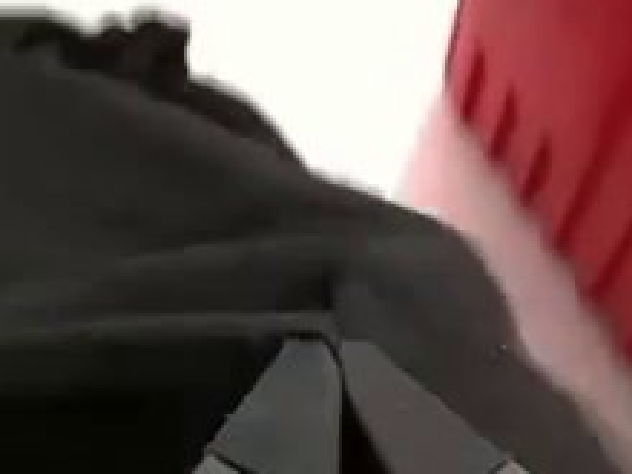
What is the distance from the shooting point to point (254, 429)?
80mm

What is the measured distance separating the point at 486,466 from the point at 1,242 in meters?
0.331

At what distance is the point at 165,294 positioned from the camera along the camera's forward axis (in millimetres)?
339

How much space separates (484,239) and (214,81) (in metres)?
0.172

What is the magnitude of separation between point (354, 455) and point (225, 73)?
478mm

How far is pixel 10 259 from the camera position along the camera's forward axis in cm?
36.8

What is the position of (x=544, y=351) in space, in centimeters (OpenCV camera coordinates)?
(10.8, 5.5, 45.8)

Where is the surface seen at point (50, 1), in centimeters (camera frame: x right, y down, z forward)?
(-16.4, -14.5, 56.0)

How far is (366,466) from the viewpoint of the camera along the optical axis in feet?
0.266

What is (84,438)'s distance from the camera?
0.335 meters

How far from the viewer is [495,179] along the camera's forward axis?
517 millimetres

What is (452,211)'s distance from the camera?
19.73 inches

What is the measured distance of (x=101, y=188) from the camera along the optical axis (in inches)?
14.88

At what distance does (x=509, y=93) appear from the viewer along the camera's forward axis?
46.2 centimetres

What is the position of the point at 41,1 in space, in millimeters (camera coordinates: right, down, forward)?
(-169, -145, 559)
